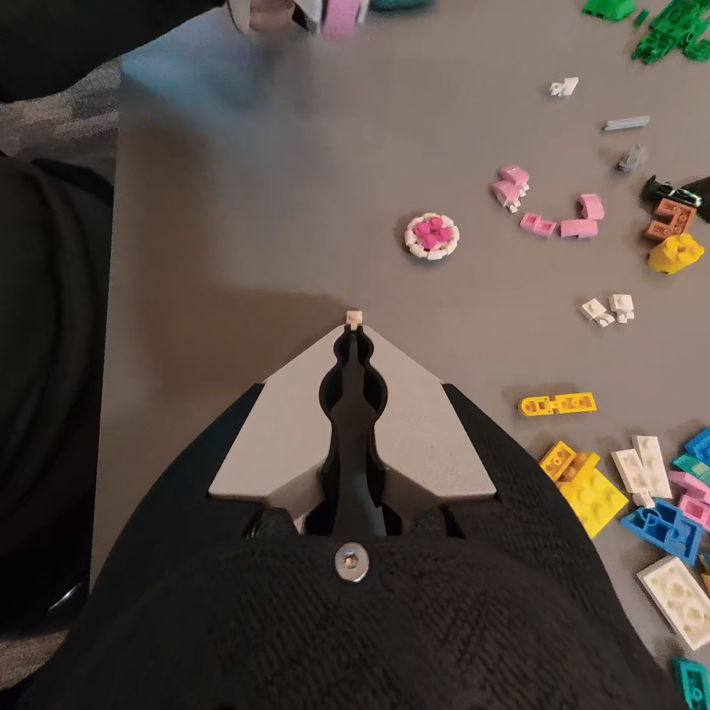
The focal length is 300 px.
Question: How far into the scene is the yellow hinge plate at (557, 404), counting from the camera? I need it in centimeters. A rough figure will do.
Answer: 13cm

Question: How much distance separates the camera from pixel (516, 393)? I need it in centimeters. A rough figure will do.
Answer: 14cm

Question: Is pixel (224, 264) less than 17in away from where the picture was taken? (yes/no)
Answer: yes

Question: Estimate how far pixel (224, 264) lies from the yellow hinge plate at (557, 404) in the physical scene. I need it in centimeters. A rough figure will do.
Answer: 19cm

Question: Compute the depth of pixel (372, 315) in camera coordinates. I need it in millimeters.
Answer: 158mm

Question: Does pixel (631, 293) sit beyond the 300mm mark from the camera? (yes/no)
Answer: no

